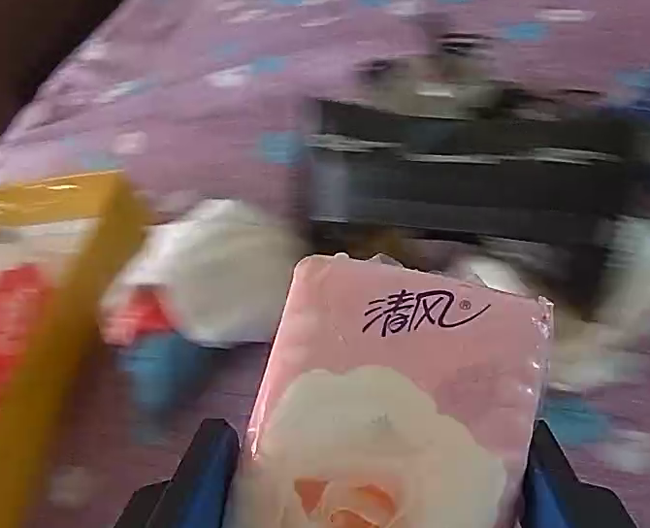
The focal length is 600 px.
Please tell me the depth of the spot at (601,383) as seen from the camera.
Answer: Looking through the camera, the spot at (601,383) is about 7.6 inches away.
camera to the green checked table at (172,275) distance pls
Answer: This photo doesn't show any green checked table.
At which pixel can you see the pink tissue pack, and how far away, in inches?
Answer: (390,461), 3.9 inches
